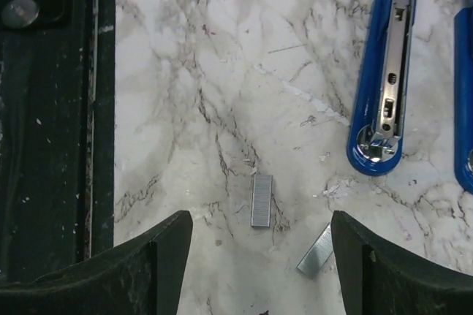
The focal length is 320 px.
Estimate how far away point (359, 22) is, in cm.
25.8
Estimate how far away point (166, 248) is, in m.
0.111
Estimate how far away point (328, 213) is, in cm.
21.3
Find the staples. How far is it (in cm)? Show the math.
Pixel: (260, 199)
Opposite edges: (260, 228), (263, 174)
Size in the image = sqrt((263 - 260)**2 + (228 - 174)**2) = 54 px
Real size ~ 3.7 cm
Depth = focal length * real size / size in the image = 320 * 3.7 / 54 = 21.9 cm
